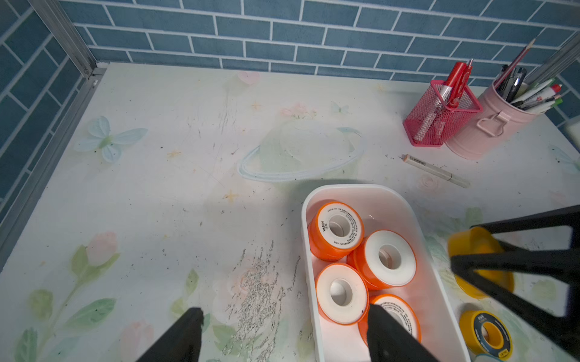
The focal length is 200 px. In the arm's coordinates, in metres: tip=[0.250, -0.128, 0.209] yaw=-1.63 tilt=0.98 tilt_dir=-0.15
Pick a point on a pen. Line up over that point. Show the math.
Pen: at (436, 170)
Where the gripper would land: (263, 311)
Gap right in the image ≈ 0.336 m
Gap up in the image ≈ 0.233 m
Image right, in the arm's axes = (cos(yaw), sin(yaw)) = (cos(-1.63), sin(-1.63)) = (-0.059, -0.998)
Image up, in the arm's axes = (-sin(yaw), cos(yaw)) = (0.998, -0.059)
Move = gap right × image right + gap up × image up = 0.336 × (-0.059, -0.998) + 0.233 × (0.998, -0.059) = (0.213, -0.349) m
Target = tip + move = (0.250, -0.128) + (0.213, -0.349) = (0.463, -0.477) m
Distance to move = √(0.213² + (-0.349)²) = 0.409 m
Lined up before the move (within 0.02 m)? 0.409 ≥ 0.02, so no
